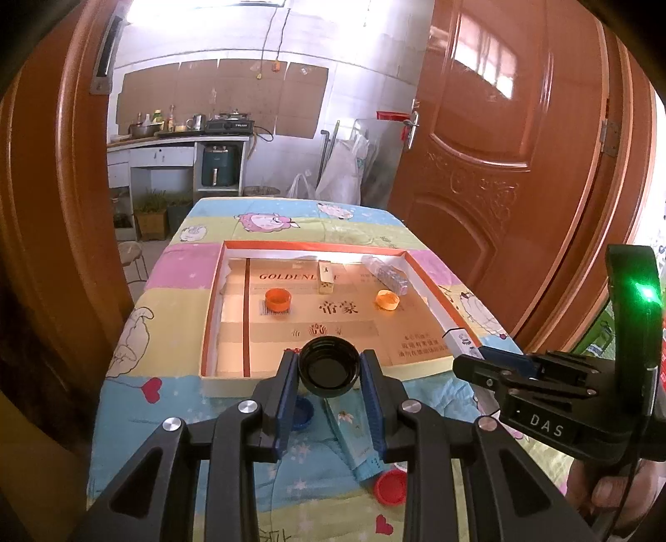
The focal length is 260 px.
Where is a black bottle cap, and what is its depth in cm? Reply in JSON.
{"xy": [329, 364], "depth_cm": 12.3}
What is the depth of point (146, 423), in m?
0.148
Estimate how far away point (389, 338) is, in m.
0.290
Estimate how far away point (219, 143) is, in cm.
136.9
